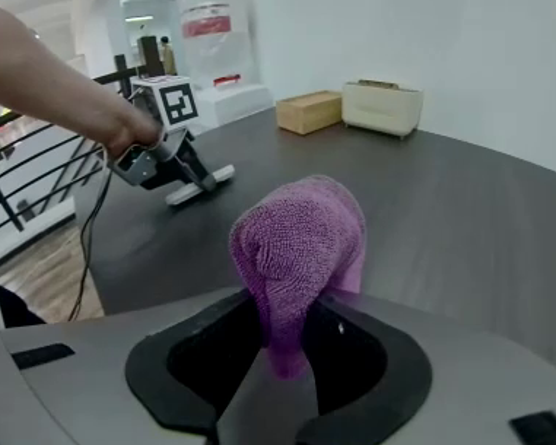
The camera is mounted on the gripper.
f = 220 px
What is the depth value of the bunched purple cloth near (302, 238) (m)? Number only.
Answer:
0.090
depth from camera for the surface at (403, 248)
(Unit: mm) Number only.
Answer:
266
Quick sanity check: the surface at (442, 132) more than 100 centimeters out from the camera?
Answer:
nope
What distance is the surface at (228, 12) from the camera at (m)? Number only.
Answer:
0.527
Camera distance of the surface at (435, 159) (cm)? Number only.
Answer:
42.2
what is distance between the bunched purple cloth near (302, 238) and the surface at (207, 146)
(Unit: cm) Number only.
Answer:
55.3
